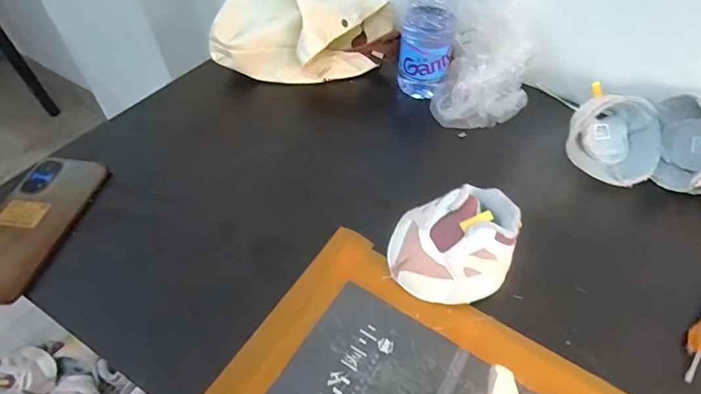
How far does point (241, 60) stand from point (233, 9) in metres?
0.081

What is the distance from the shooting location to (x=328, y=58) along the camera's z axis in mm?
592

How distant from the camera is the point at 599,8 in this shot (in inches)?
40.47

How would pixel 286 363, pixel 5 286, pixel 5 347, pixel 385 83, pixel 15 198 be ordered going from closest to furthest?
pixel 286 363 < pixel 5 286 < pixel 15 198 < pixel 385 83 < pixel 5 347

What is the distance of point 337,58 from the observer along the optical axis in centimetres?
60.0

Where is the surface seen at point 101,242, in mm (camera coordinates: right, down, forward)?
(-264, 48, 484)

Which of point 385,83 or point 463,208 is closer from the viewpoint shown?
point 463,208

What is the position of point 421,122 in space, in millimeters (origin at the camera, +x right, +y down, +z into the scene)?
(118, -122, 676)

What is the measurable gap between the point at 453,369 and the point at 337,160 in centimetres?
40.1

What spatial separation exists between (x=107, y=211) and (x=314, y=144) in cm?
28.9

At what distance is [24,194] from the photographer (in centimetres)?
48.5

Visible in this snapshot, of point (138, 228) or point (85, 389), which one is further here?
point (85, 389)

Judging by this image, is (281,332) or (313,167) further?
(313,167)

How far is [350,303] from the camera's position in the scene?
16.01 inches

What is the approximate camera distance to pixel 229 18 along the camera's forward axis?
605mm

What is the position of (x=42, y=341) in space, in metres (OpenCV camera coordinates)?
(-0.698, 0.329, 1.056)

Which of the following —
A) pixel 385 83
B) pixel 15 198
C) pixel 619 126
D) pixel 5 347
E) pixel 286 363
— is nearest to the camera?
pixel 286 363

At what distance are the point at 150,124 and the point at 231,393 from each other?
0.379 meters

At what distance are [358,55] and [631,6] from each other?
0.833 m

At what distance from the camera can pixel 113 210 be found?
0.491 meters

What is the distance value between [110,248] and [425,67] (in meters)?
0.436

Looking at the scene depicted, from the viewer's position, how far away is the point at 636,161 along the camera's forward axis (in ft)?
1.647

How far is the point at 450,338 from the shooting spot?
0.378 m
